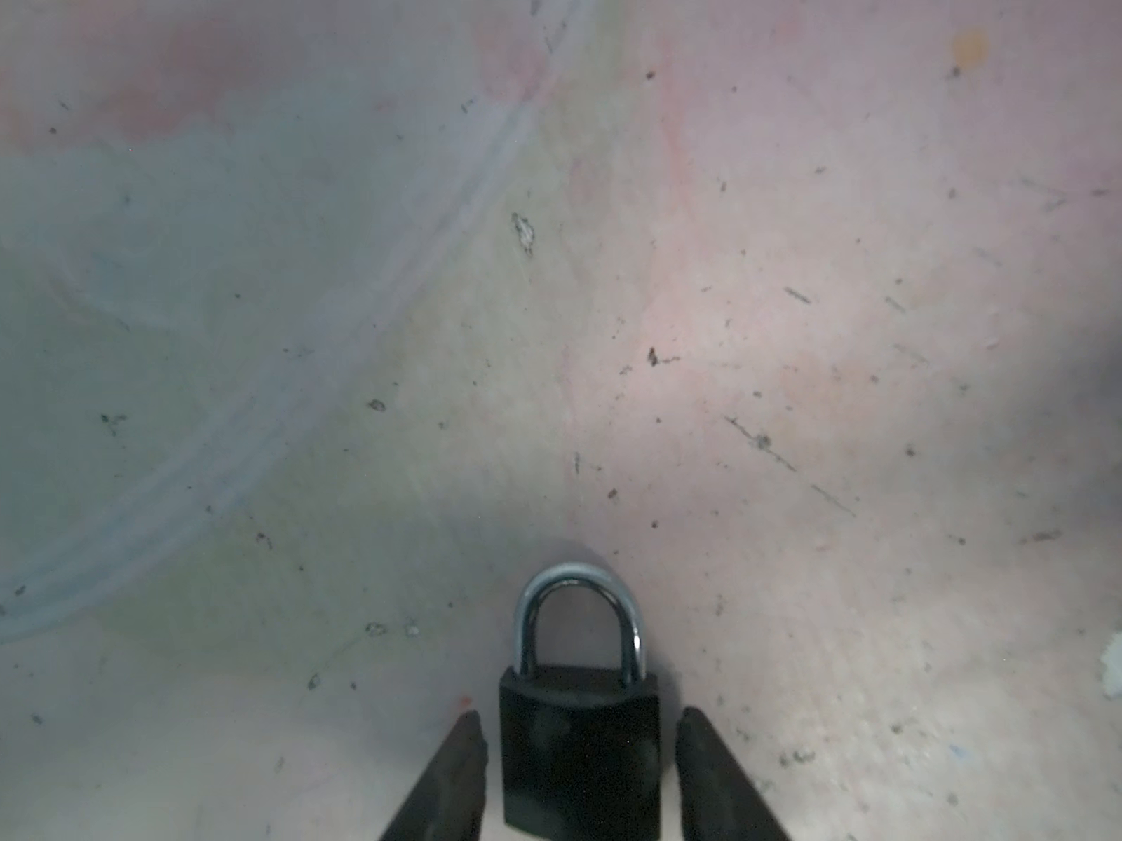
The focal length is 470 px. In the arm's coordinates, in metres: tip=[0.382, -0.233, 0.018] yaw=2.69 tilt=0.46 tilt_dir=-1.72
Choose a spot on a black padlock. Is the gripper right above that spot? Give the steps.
Black padlock: pixel (582, 750)
Where the gripper would land: (572, 733)
Offset right in the picture ≈ 0.003 m
Offset up in the picture ≈ -0.001 m
Picture right, in the arm's axes = (cos(yaw), sin(yaw)) = (cos(2.69), sin(2.69)) = (-0.900, 0.436)
Picture up, in the arm's axes = (-sin(yaw), cos(yaw)) = (-0.436, -0.900)
Move = offset right · picture right + offset up · picture up = 0.003 · (-0.900, 0.436) + (-0.001) · (-0.436, -0.900) = (-0.002, 0.002) m
New position = tip + move = (0.382, -0.233) + (-0.002, 0.002) = (0.380, -0.231) m
Distance to move = √((-0.002)² + 0.002²) = 0.003 m
Lined up (within 0.02 m)? 0.003 < 0.02, so yes
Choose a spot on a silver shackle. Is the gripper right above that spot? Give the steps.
Silver shackle: pixel (575, 619)
Where the gripper would land: (572, 733)
Offset right in the picture ≈ 0.000 m
Offset up in the picture ≈ 0.019 m
Picture right, in the arm's axes = (cos(yaw), sin(yaw)) = (cos(2.69), sin(2.69)) = (-0.900, 0.436)
Picture up, in the arm's axes = (-sin(yaw), cos(yaw)) = (-0.436, -0.900)
Move = offset right · picture right + offset up · picture up = 0.000 · (-0.900, 0.436) + 0.019 · (-0.436, -0.900) = (-0.008, -0.017) m
New position = tip + move = (0.382, -0.233) + (-0.008, -0.017) = (0.374, -0.250) m
Distance to move = √((-0.008)² + (-0.017)²) = 0.019 m
Lined up (within 0.02 m)? 0.019 < 0.02, so yes
